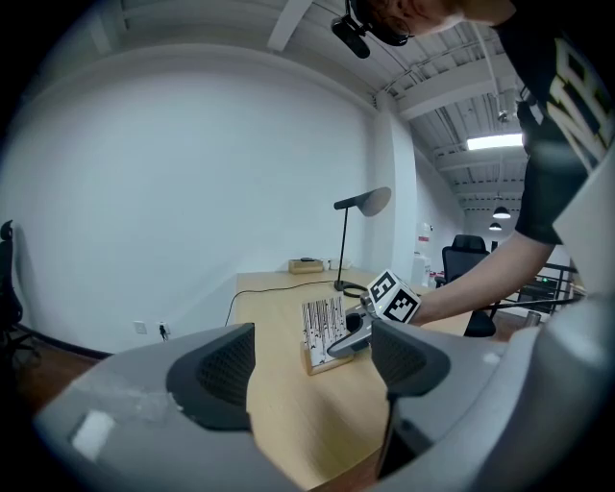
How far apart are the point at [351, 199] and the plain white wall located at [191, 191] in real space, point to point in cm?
91.7 centimetres
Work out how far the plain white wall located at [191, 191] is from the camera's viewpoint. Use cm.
70.2 centimetres
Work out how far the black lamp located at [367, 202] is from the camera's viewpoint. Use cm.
58.2 centimetres
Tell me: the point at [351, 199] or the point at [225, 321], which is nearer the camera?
the point at [351, 199]
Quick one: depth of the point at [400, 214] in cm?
125.6 centimetres
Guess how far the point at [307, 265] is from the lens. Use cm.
100.2 centimetres
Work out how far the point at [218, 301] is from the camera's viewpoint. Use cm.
84.4 centimetres
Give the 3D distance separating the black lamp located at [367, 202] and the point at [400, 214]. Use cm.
92.7 centimetres
